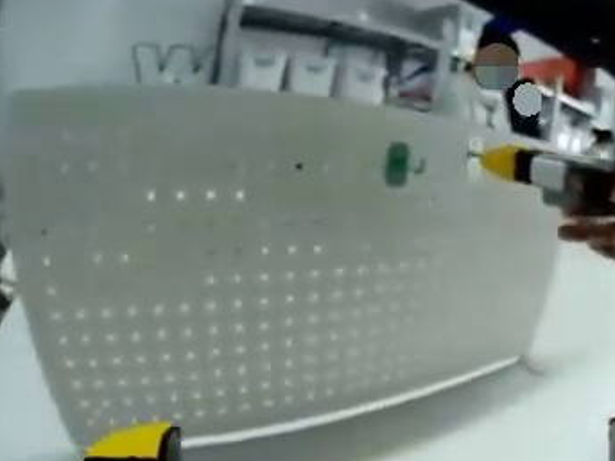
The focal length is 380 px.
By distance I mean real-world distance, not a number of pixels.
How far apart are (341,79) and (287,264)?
213.1cm

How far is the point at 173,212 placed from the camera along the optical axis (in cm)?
31.0

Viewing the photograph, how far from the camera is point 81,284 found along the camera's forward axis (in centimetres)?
29.6

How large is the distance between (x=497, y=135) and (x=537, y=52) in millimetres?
4205

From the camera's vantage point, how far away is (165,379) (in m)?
0.348

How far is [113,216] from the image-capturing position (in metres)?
0.293

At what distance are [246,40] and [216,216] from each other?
2.529 m

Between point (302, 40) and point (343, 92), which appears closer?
point (343, 92)

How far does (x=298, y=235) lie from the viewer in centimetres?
35.7

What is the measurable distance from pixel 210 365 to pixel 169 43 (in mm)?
2618

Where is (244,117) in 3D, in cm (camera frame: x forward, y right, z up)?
(30.8, -5.5, 9.4)

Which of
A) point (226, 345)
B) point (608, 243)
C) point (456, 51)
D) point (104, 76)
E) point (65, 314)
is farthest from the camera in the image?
point (456, 51)

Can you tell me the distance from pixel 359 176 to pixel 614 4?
12.927ft

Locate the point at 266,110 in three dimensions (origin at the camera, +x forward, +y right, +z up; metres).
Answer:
(0.313, -0.038, 0.101)

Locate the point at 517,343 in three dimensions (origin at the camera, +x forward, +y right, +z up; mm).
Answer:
(548, 345, -191)

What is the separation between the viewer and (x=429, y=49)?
2.571 m

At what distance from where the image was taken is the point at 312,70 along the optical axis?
2.178m

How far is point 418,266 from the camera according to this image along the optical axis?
0.418 meters

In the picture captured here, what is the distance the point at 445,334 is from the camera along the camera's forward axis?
47.0 cm

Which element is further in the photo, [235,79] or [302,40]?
[302,40]

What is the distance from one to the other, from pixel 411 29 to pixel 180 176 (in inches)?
125.57

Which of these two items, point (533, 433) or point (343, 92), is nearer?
point (533, 433)

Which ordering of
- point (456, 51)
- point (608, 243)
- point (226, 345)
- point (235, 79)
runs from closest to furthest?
point (608, 243), point (226, 345), point (235, 79), point (456, 51)
